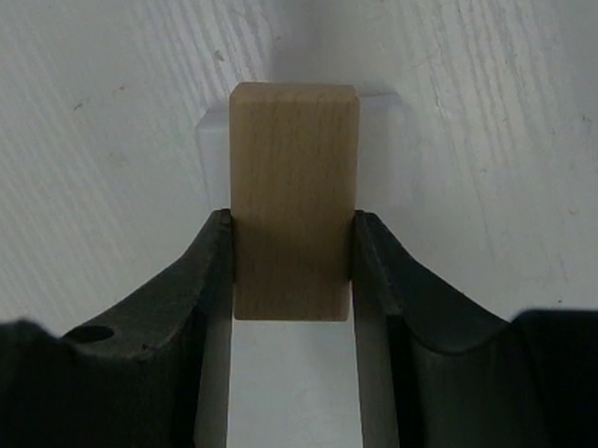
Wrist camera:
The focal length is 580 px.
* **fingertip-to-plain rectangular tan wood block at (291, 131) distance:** 1.1 in
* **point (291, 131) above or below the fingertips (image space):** above
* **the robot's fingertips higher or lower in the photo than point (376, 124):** lower
